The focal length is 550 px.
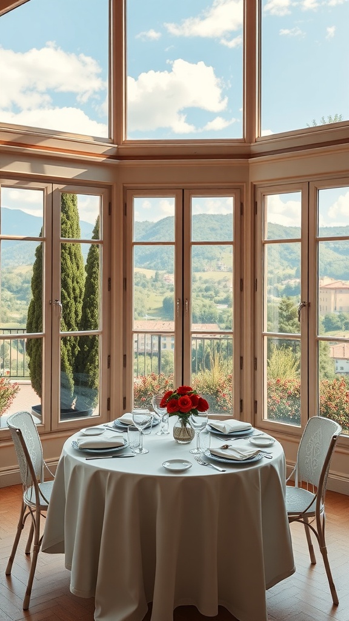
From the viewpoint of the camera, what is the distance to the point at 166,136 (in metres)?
4.69

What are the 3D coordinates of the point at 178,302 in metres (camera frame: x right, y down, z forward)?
(0.03, -0.07, 4.63)

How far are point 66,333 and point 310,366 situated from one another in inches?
78.0

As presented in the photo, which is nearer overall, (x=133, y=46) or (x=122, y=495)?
(x=122, y=495)

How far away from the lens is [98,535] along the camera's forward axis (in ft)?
7.95

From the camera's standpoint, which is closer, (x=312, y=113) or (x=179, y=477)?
(x=179, y=477)

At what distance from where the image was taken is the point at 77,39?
4539 mm

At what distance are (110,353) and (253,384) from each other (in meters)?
1.24

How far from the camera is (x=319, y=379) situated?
4.31m

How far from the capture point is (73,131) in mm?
4547

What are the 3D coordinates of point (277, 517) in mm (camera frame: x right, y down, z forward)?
(473, 947, 2510)

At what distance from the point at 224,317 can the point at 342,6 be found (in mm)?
2552

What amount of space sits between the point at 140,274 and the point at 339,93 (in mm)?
2120

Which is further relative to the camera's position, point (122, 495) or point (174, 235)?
point (174, 235)

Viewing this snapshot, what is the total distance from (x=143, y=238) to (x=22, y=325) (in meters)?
1.25

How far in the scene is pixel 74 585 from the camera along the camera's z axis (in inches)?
94.8

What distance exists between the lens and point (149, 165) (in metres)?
4.59

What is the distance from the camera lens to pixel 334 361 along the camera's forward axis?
423 cm

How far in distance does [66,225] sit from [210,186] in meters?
1.24

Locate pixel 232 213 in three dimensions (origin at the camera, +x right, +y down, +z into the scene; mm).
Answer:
(486, -817, 4605)

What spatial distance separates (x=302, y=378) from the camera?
4.36 metres
